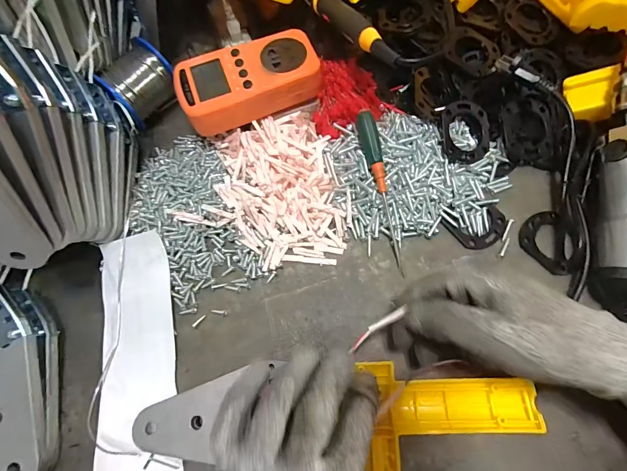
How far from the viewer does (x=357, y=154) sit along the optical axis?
0.304m

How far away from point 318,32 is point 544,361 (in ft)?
1.094

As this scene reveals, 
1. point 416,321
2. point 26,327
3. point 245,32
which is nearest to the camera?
point 416,321

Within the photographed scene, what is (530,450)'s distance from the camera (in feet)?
0.786

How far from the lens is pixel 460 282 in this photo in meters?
0.207

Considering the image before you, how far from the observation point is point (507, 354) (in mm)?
181

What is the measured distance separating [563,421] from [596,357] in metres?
0.112

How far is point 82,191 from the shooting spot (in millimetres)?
259

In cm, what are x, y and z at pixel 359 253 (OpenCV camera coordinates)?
(4.3, 1.6, 29.8)

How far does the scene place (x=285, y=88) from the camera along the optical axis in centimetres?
29.9

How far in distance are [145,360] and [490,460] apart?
277 mm

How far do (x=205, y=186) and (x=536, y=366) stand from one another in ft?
0.941

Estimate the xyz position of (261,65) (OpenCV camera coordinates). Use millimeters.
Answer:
(-47, -152, 295)

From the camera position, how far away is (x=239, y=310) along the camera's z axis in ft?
0.938

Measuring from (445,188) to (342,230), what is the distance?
0.105 meters

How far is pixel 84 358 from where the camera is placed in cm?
28.4

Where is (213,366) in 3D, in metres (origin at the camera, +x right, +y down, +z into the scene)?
(-0.081, 0.107, 0.269)

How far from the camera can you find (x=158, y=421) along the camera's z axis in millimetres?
246

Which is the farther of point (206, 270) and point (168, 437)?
point (206, 270)

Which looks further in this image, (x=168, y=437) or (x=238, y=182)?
(x=238, y=182)

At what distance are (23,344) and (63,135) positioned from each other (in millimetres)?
151

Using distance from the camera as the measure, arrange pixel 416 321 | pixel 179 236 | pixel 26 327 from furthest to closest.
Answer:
pixel 179 236 > pixel 26 327 > pixel 416 321
